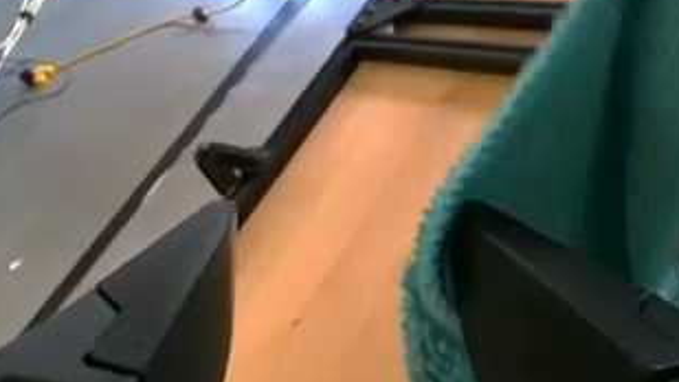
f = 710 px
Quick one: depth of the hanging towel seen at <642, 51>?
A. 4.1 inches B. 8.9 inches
A
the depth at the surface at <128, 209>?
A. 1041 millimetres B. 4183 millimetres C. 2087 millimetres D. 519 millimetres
C
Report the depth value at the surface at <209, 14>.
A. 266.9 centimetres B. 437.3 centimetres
A
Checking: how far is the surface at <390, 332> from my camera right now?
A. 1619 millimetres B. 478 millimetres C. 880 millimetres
B
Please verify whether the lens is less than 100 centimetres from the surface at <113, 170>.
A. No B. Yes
A
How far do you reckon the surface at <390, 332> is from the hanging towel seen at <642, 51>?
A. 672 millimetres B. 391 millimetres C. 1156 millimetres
B
